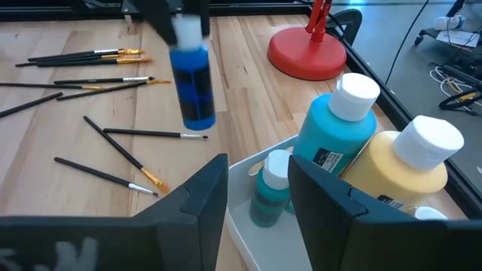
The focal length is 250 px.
### If the gripper must move away from the tall yellow bottle at 397,170, should it shift left or right in this view?
left

### A tight bounding box around the blue paint bottle at 190,59 must grow to also include the tall yellow bottle at 397,170. Which side edge has to be pushed outward, the left or right one?
right

### Looking from the camera, should the label 'the tall teal bottle at 339,128 is on the left of the blue paint bottle at 190,59' be rejected?
yes

